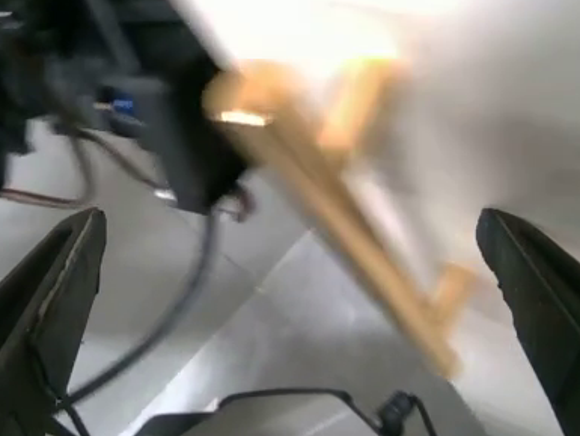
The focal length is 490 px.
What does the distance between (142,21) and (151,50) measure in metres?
0.02

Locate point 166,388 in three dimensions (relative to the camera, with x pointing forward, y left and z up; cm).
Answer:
(94.0, 24.0, -33.0)

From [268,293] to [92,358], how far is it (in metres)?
0.33

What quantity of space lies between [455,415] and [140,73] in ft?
2.30

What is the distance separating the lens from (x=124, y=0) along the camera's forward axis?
0.20 metres

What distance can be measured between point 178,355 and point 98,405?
16.4 cm

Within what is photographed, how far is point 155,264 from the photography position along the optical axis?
2.508 feet

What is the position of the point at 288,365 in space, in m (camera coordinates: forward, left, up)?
(0.839, 0.003, -0.251)

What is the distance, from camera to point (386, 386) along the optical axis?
29.53 inches

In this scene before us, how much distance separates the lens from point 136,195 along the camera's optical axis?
68.9 centimetres

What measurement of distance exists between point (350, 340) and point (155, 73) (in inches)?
26.83

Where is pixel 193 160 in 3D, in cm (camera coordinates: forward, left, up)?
(21.1, 4.1, 2.4)

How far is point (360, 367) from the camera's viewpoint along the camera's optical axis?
778mm

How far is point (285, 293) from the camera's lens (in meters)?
0.91

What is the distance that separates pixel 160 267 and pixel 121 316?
0.10m

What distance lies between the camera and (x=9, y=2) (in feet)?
0.69

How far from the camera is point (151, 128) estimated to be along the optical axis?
0.21 meters

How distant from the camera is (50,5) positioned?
0.704 feet
